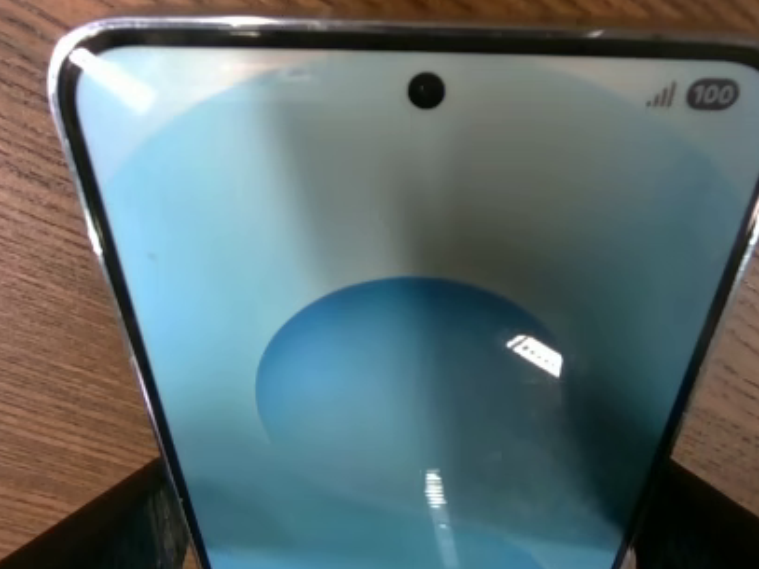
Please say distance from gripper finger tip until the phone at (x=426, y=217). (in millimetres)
49 mm
